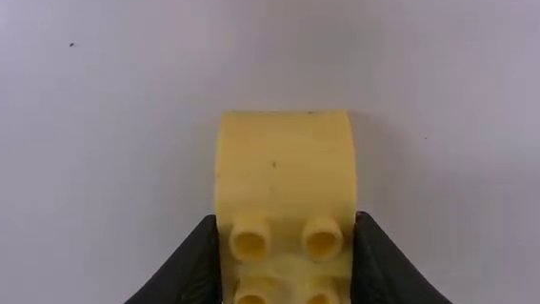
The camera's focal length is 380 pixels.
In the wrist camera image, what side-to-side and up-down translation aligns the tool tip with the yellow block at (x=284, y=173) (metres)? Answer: left by 0.000, then up by 0.023
